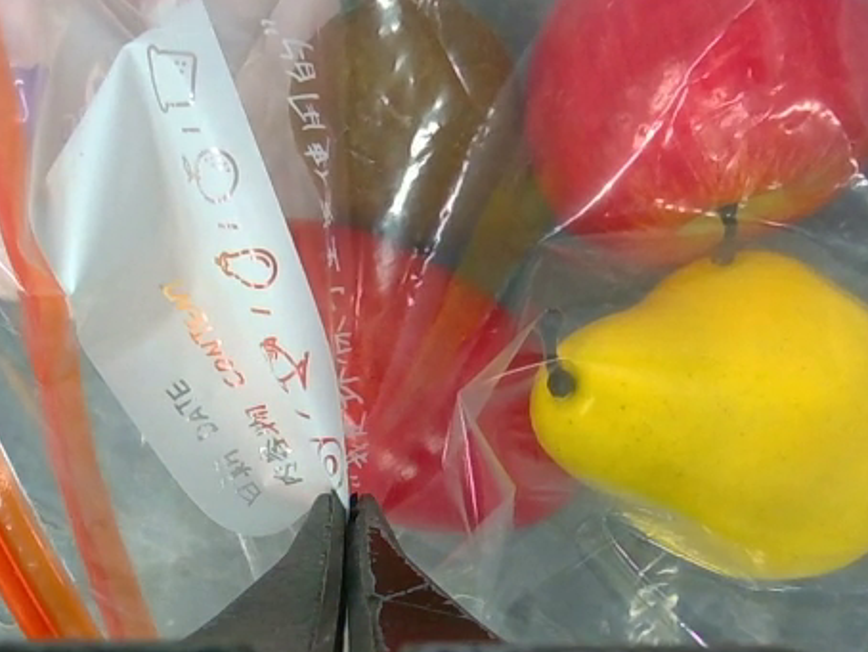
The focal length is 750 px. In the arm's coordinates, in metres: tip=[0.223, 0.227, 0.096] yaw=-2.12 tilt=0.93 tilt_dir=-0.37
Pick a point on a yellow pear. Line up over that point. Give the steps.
Yellow pear: at (744, 406)
Going straight down, the gripper lands at: (389, 488)
Gap right in the image ≈ 0.076 m
Gap up in the image ≈ 0.019 m
Image right, in the arm's axes = (cos(yaw), sin(yaw)) = (cos(-2.12), sin(-2.12)) = (-0.522, -0.853)
Image up, in the arm's axes = (-sin(yaw), cos(yaw)) = (0.853, -0.522)
Move = gap right × image right + gap up × image up = 0.076 × (-0.522, -0.853) + 0.019 × (0.853, -0.522) = (-0.023, -0.075) m
New position = tip + move = (0.223, 0.227) + (-0.023, -0.075) = (0.200, 0.152) m
Length of the move = √((-0.023)² + (-0.075)²) = 0.078 m
Already lined up (within 0.02 m)? 0.078 ≥ 0.02, so no
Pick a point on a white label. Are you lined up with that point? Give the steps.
White label: at (171, 249)
Going straight down, the gripper lands at: (389, 488)
Gap right in the image ≈ -0.026 m
Gap up in the image ≈ 0.047 m
Image right, in the arm's axes = (cos(yaw), sin(yaw)) = (cos(-2.12), sin(-2.12)) = (-0.522, -0.853)
Image up, in the arm's axes = (-sin(yaw), cos(yaw)) = (0.853, -0.522)
Move = gap right × image right + gap up × image up = -0.026 × (-0.522, -0.853) + 0.047 × (0.853, -0.522) = (0.054, -0.002) m
New position = tip + move = (0.223, 0.227) + (0.054, -0.002) = (0.277, 0.225) m
Length of the move = √(0.054² + (-0.002)²) = 0.054 m
Lined up (within 0.02 m)? 0.054 ≥ 0.02, so no
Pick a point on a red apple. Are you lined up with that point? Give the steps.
Red apple: at (417, 331)
Going straight down, the gripper lands at: (389, 488)
Gap right in the image ≈ 0.007 m
Gap up in the image ≈ 0.041 m
Image right, in the arm's axes = (cos(yaw), sin(yaw)) = (cos(-2.12), sin(-2.12)) = (-0.522, -0.853)
Image up, in the arm's axes = (-sin(yaw), cos(yaw)) = (0.853, -0.522)
Move = gap right × image right + gap up × image up = 0.007 × (-0.522, -0.853) + 0.041 × (0.853, -0.522) = (0.031, -0.027) m
New position = tip + move = (0.223, 0.227) + (0.031, -0.027) = (0.254, 0.200) m
Length of the move = √(0.031² + (-0.027)²) = 0.041 m
Lined up (within 0.02 m)? 0.041 ≥ 0.02, so no
